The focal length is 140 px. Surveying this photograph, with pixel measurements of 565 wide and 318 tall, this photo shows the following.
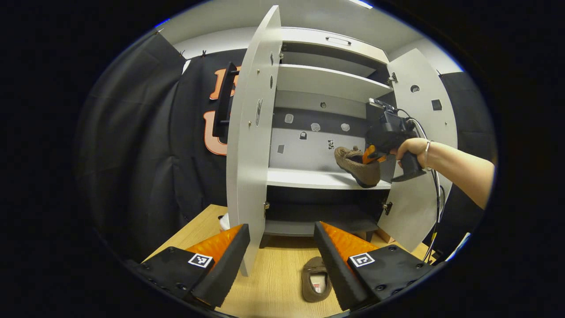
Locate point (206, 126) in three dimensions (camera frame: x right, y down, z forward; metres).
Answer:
(-0.509, -0.271, 0.844)

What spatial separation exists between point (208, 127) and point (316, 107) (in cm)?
70.6

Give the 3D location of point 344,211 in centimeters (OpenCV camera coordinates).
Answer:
(29.7, 26.6, 57.4)

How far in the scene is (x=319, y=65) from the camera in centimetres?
65.2

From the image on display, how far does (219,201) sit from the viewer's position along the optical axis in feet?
3.06

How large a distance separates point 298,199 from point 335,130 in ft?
1.56

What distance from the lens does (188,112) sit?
2.731 ft

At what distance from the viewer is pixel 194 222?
555 millimetres

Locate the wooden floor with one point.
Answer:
(273, 282)

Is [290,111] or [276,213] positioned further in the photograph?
[290,111]

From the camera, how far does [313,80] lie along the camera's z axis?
573mm

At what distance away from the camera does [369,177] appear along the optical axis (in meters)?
0.38

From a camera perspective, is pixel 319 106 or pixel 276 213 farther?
pixel 319 106

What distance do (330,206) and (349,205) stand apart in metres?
0.12

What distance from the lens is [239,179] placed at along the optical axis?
0.556ft

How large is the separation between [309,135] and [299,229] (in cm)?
53.9

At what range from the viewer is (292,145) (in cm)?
76.1

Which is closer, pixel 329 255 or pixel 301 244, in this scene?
pixel 329 255
